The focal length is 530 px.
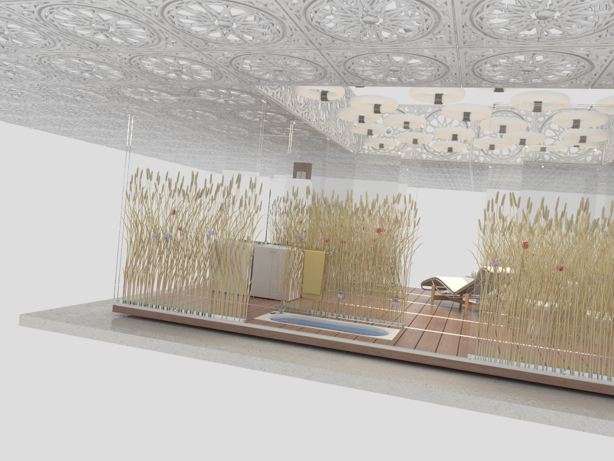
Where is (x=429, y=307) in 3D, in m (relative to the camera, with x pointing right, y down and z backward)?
(2.03, 1.28, -8.85)

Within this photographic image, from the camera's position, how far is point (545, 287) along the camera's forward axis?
17.0 feet

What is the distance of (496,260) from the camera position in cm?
533

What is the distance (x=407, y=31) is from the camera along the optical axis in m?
5.73

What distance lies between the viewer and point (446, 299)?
933cm

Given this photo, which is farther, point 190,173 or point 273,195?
point 273,195

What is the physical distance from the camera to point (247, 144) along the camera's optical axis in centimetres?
618

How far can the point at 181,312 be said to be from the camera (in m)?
6.42

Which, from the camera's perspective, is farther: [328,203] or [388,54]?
[328,203]

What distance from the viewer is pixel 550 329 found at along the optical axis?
17.0ft

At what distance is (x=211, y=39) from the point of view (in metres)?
4.78

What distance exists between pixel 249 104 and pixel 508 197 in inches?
119

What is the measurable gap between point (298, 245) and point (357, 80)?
2484mm

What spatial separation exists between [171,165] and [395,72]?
9.51 feet

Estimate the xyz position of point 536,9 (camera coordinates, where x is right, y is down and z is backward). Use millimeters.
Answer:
(1530, -1470, -3547)

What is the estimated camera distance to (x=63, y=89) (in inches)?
298

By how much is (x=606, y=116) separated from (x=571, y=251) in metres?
1.32

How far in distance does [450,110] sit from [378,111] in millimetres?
1075

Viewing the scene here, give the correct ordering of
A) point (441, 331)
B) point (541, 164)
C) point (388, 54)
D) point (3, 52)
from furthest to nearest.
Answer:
point (441, 331) → point (3, 52) → point (541, 164) → point (388, 54)

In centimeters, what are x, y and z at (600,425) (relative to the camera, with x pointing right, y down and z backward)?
(245, 163, -443)

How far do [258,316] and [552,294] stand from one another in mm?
3407

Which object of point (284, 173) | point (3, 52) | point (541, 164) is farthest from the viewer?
point (284, 173)

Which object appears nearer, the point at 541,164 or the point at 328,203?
the point at 541,164
